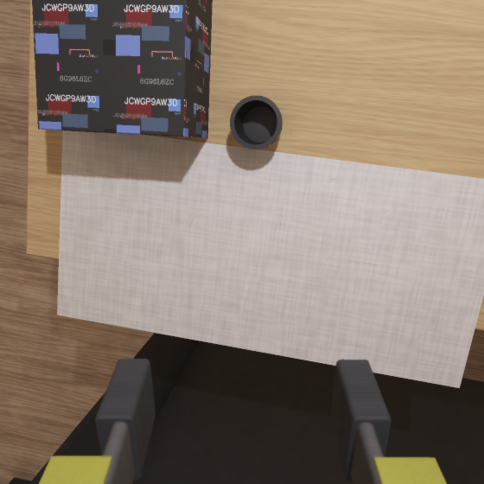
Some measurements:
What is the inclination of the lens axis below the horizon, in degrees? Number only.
75
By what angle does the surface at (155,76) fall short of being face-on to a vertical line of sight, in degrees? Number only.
0
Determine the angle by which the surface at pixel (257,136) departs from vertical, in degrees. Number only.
89
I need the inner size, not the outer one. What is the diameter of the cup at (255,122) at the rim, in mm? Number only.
38
